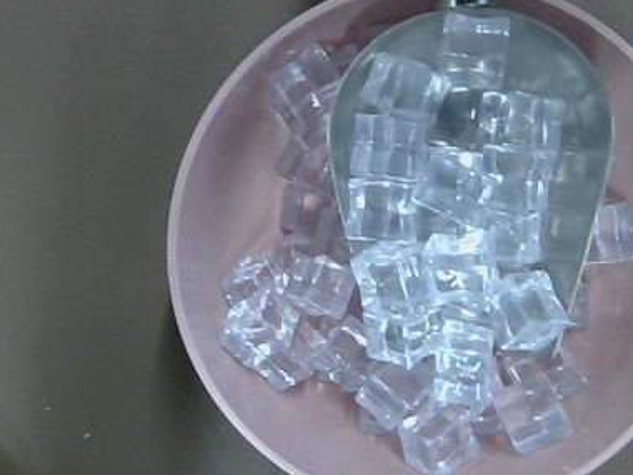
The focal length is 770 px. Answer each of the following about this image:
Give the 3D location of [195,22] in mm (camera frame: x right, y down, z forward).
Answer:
(-59, -105, 367)

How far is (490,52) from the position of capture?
0.917 ft

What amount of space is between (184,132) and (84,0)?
3.15 inches

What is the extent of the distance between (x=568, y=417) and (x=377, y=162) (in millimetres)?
130

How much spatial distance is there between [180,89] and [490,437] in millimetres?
212

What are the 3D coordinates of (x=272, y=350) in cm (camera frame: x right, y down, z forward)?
(-1.9, 4.7, 32.4)

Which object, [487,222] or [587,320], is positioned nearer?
[487,222]

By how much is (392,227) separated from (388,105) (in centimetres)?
4.6

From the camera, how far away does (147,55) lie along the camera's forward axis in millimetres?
369

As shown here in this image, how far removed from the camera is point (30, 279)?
37.9cm

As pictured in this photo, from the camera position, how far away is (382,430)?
332mm

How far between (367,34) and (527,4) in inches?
2.49

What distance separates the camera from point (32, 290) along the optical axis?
14.94 inches

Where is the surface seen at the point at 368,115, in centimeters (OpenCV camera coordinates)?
(2.0, -4.6, 29.1)

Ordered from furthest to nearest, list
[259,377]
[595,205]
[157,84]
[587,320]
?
[157,84]
[587,320]
[259,377]
[595,205]

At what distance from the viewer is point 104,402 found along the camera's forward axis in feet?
1.27

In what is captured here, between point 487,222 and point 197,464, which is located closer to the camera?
point 487,222

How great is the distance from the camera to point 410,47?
27.8 centimetres

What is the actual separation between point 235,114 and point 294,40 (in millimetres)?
37

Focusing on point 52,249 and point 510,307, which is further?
point 52,249

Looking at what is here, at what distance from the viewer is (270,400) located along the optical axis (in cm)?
32.3

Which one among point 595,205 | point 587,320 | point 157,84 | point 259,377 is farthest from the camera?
point 157,84

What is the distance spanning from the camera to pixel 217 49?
369mm
